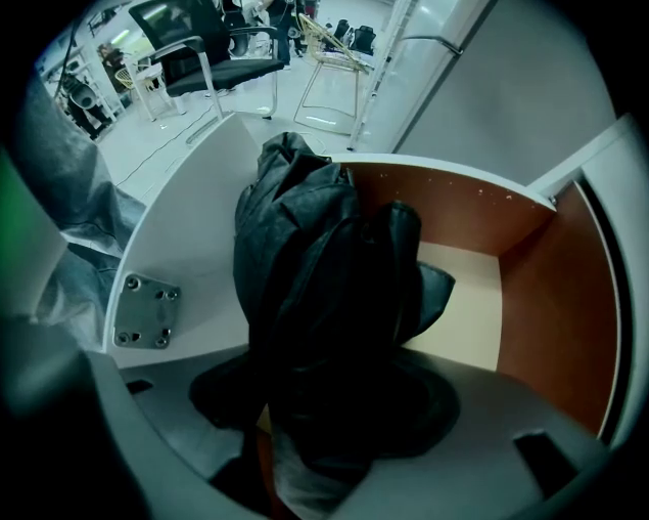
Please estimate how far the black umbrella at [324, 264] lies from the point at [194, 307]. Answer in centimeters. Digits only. 9.3
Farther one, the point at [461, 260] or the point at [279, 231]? point at [461, 260]
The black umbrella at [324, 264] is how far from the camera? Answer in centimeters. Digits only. 7.0
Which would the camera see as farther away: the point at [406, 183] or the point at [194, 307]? point at [406, 183]
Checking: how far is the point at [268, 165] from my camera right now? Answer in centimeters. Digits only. 9.5
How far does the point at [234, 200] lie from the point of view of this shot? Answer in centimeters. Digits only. 10.5
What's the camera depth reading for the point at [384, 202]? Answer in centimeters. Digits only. 12.8
